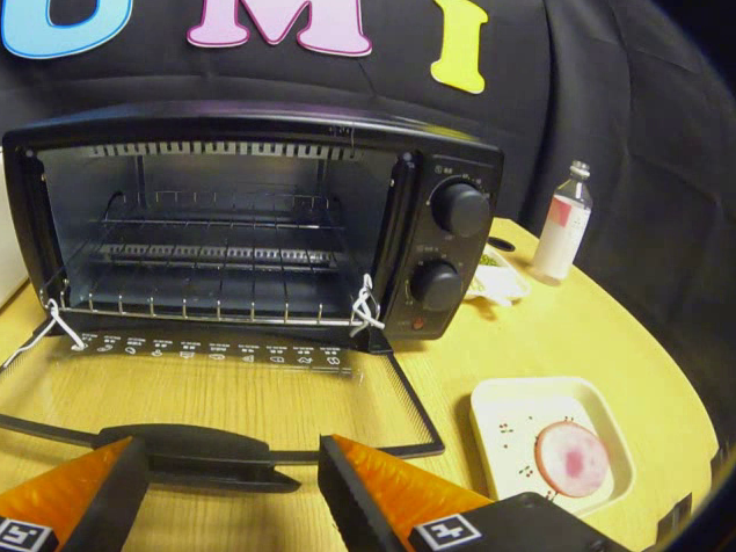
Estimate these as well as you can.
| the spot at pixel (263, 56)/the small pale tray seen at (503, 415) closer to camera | The small pale tray seen at (503, 415) |
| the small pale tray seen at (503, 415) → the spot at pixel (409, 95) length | 0.72 m |
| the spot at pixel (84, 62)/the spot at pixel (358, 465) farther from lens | The spot at pixel (84, 62) |
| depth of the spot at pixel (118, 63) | 0.47 m |
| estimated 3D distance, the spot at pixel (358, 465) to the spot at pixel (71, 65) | 0.77 m |
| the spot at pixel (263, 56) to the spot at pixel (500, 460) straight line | 0.75 m |
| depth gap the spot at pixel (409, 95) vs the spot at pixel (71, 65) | 0.31 m |
